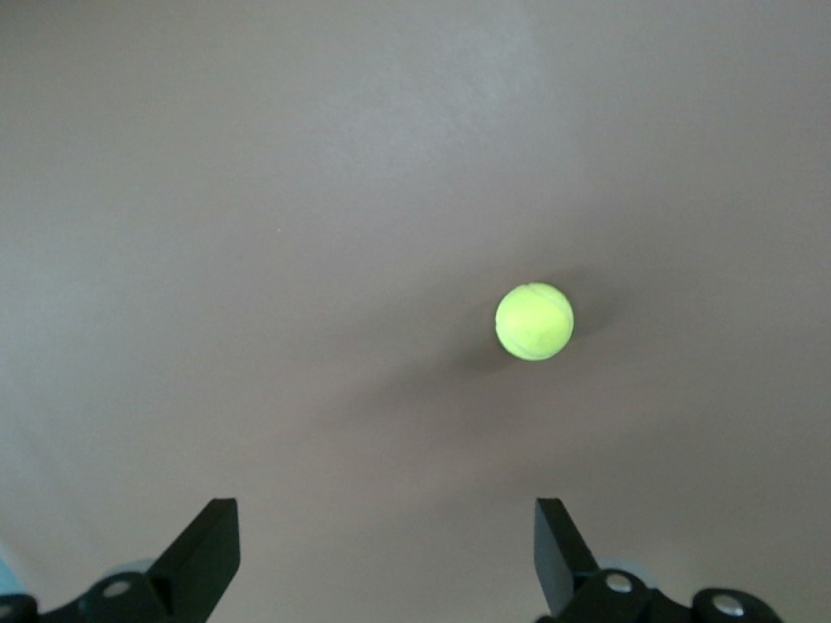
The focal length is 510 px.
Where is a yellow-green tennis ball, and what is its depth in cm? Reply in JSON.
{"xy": [535, 317], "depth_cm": 41.0}
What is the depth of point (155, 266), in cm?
48.2
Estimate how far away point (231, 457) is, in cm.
53.0
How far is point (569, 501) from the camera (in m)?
0.506
